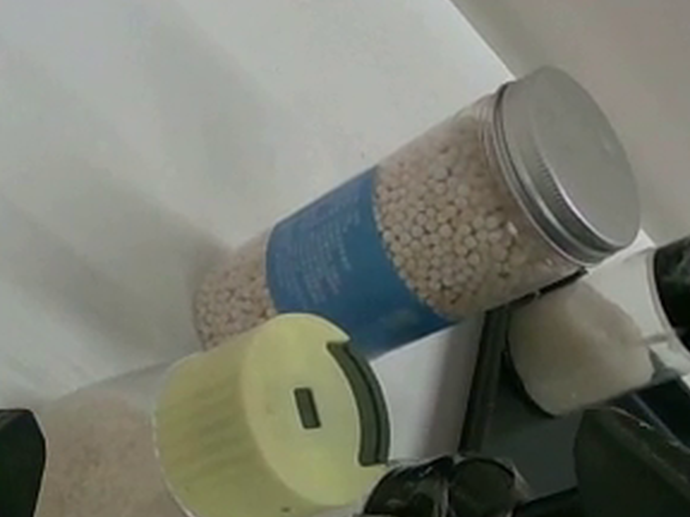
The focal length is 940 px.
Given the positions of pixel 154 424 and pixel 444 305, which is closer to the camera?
pixel 154 424

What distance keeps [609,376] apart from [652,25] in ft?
0.864

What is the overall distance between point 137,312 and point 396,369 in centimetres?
13.4

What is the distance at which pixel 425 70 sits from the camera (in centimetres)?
53.9

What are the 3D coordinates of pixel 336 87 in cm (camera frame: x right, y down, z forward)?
(-0.4, -8.3, 46.5)

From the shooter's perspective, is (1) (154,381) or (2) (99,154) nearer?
(1) (154,381)

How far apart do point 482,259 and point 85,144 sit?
15.3cm

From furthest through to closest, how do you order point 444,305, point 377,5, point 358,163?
point 377,5 > point 358,163 > point 444,305

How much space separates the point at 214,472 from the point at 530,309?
310 mm

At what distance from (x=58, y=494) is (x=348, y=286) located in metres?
0.107

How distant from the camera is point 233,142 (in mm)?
394

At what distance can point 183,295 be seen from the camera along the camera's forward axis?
34.0 cm

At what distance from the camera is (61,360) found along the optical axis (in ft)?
0.960

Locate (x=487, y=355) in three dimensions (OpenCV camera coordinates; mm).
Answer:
(67, 46, 437)

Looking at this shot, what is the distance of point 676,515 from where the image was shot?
10.5cm

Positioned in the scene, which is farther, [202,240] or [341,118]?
[341,118]

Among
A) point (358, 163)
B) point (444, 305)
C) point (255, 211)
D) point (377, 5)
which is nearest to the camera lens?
point (444, 305)

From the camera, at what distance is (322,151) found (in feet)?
1.428

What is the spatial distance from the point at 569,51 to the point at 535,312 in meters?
0.230

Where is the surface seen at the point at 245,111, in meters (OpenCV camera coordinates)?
(-0.043, -0.063, 0.407)

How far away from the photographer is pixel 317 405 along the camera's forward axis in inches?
8.32

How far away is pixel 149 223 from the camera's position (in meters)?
0.342

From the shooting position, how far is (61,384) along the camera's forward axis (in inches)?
11.38
